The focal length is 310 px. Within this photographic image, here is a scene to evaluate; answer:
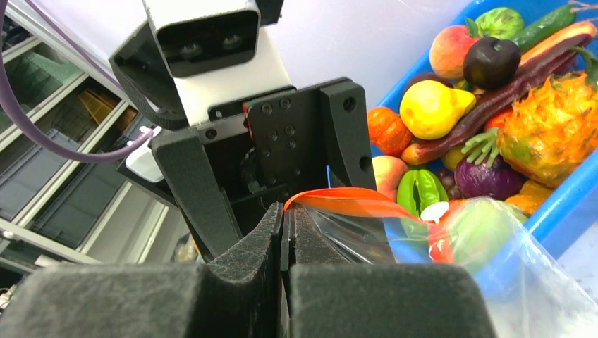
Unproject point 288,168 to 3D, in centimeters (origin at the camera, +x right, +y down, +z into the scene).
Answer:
(-0.7, -0.1, 17.2)

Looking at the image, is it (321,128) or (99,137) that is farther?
(99,137)

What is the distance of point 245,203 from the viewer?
0.557 ft

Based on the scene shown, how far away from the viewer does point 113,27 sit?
0.545 meters

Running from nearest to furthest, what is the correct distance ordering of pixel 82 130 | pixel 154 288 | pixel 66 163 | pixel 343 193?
pixel 154 288, pixel 343 193, pixel 66 163, pixel 82 130

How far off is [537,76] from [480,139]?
0.325ft

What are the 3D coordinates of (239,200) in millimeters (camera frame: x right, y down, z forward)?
(-34, 16, 169)

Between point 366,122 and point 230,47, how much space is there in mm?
76

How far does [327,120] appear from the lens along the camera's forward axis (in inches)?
6.29

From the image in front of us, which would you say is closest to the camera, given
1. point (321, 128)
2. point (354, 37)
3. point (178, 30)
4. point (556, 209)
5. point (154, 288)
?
point (154, 288)

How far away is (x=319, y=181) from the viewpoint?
0.184m

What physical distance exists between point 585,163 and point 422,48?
0.363 meters

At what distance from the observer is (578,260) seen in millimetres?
307

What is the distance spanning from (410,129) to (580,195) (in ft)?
0.648

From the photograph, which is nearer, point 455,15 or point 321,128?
point 321,128

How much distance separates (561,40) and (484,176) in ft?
0.589

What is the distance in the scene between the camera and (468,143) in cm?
35.9

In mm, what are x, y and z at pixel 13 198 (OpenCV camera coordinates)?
(-1516, 143, 1590)

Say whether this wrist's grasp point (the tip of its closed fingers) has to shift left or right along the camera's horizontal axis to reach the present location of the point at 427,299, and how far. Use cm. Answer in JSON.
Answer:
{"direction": "right", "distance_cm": 2.0}

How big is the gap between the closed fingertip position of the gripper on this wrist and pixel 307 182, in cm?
3.6

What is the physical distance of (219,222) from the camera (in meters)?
0.141

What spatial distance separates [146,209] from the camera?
221.6 centimetres

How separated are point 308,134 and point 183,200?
0.073m

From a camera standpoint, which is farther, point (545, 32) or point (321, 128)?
point (545, 32)

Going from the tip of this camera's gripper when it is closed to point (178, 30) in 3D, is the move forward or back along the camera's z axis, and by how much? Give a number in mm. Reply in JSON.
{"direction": "back", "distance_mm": 31}

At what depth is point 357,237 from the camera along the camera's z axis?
6.07 inches

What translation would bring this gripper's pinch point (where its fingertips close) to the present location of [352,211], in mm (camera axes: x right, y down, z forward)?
(32, 2, 4)
